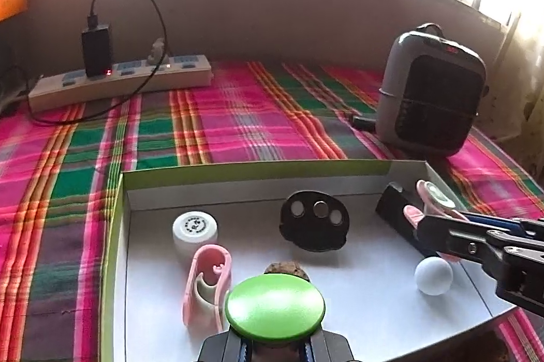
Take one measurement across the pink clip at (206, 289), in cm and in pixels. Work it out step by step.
True size ≈ 4.9 cm
Edges: (200, 331), (214, 244)
Size in the image = √((214 − 200)² + (331 − 244)²) = 88 px
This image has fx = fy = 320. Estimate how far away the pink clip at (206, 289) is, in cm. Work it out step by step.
Distance = focal length × true size / size in the image = 320 × 4.9 / 88 = 17.8 cm
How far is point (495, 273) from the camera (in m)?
0.103
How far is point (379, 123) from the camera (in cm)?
32.1
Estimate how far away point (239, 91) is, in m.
0.391
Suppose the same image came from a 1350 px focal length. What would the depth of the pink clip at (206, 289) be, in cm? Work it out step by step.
Distance = focal length × true size / size in the image = 1350 × 4.9 / 88 = 75.2 cm
